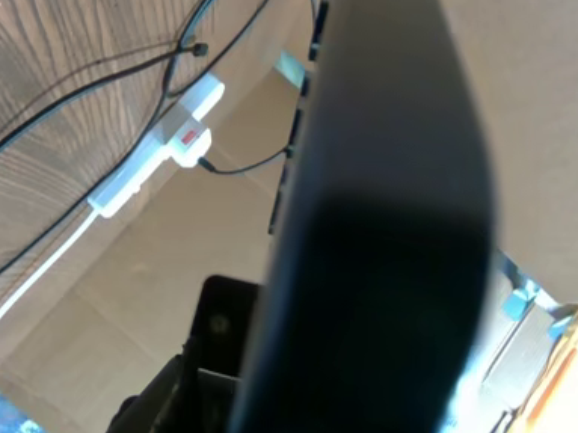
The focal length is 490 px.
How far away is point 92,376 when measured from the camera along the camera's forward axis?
89.4 centimetres

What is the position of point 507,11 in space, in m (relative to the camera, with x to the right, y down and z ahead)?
(0.253, -0.238, 0.577)

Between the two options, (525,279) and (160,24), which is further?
(525,279)

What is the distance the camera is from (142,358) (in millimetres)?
918

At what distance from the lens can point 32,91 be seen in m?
0.268

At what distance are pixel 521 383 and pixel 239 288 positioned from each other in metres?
1.061

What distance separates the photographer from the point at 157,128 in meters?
0.548

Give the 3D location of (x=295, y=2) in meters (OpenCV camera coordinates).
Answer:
(0.008, -0.311, 0.706)

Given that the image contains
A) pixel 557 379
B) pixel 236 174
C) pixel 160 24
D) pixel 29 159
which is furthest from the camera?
pixel 557 379

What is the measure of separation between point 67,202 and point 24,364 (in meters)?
0.551

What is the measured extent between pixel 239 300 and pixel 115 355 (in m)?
0.789

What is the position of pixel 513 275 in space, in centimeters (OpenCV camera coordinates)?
(49.7, 13.0, 112.1)

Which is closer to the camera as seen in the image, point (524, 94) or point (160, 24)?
point (160, 24)

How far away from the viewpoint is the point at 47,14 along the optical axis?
22.8 cm

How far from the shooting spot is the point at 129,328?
3.011ft

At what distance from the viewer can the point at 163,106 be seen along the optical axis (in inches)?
20.48

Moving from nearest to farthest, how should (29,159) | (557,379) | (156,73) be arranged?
(29,159)
(156,73)
(557,379)

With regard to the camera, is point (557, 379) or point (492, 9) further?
point (557, 379)

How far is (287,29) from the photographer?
81.9cm

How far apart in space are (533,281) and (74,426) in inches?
38.55

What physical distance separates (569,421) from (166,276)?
91.6 centimetres

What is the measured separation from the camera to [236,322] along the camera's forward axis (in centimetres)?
21.1

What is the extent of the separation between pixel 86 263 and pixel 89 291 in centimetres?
9.1
